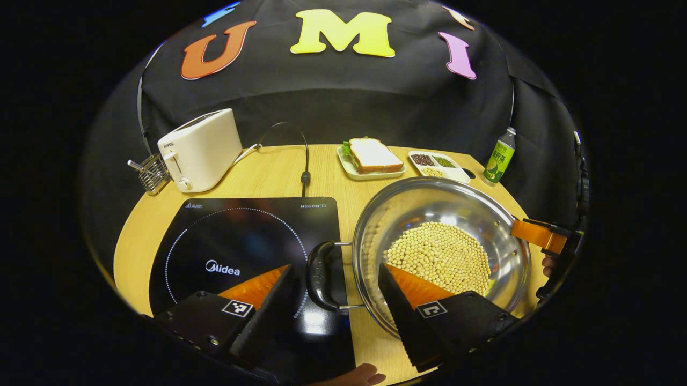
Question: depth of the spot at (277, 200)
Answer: Approx. 23.5 centimetres

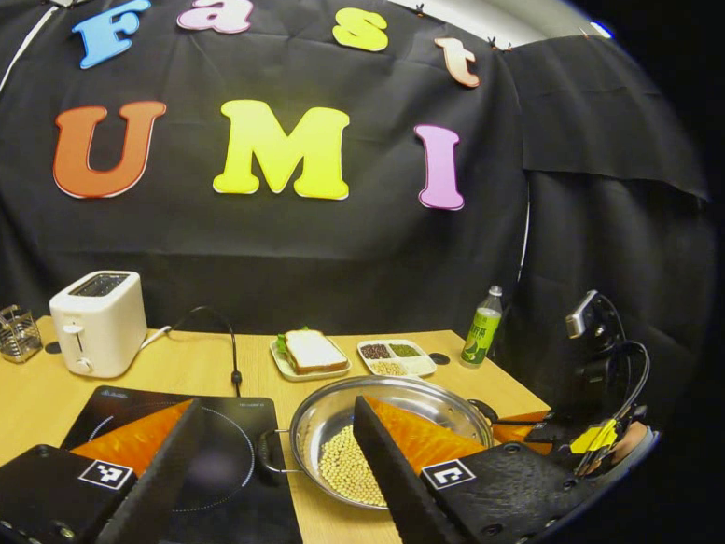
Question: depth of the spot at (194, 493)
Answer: Approx. 17.5 centimetres

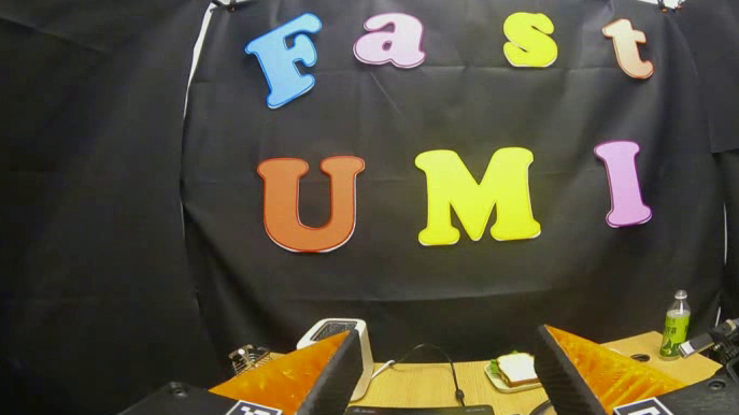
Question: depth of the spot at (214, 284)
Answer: Approx. 93.9 centimetres

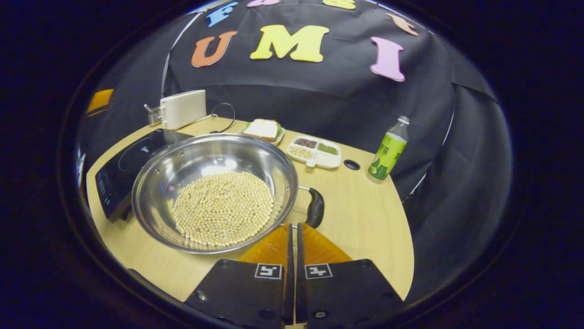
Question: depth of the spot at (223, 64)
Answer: Approx. 53.7 centimetres

